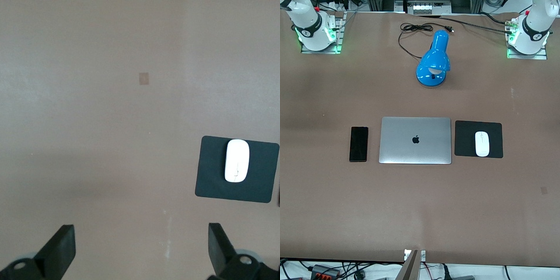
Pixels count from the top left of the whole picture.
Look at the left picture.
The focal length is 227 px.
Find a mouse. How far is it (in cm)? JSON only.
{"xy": [237, 160], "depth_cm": 57.1}
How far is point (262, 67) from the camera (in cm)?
56.7
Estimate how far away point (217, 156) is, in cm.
59.0
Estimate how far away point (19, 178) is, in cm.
58.9
